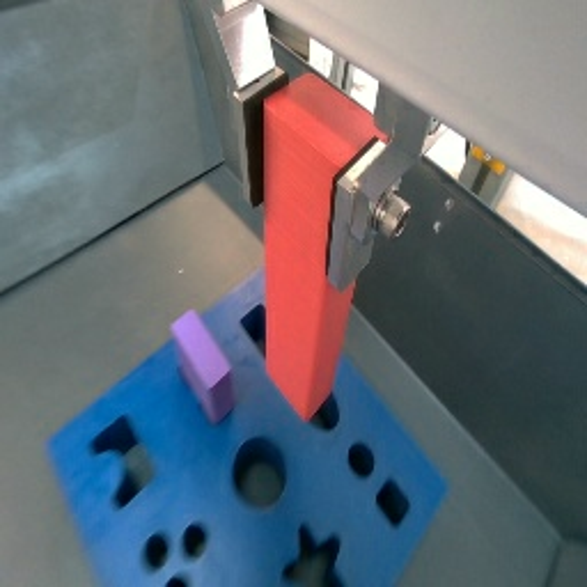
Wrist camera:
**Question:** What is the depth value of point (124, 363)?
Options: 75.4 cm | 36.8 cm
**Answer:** 36.8 cm

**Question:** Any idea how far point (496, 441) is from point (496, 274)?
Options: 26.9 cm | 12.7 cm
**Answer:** 12.7 cm

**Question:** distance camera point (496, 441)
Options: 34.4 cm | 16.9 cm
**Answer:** 34.4 cm

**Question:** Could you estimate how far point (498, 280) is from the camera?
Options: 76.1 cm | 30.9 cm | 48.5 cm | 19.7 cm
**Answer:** 30.9 cm

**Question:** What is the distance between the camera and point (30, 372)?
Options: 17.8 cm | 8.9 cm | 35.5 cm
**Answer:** 35.5 cm

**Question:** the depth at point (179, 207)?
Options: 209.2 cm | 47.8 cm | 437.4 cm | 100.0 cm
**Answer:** 47.8 cm

